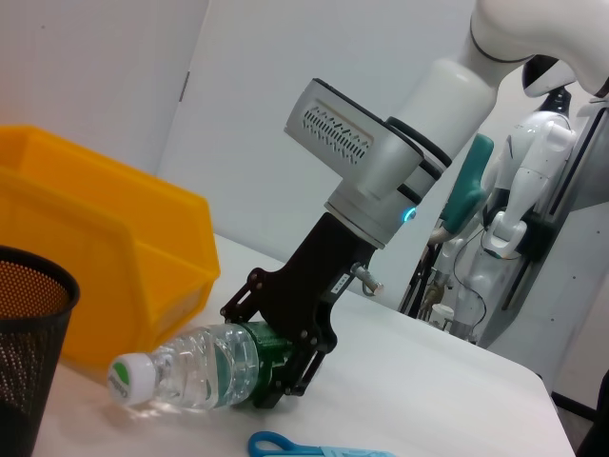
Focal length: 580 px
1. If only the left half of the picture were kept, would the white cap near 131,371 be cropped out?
no
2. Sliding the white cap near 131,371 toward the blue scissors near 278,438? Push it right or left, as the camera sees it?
right
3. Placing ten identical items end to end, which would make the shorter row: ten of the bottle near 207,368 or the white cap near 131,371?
the white cap
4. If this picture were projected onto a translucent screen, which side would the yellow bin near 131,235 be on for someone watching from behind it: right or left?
right
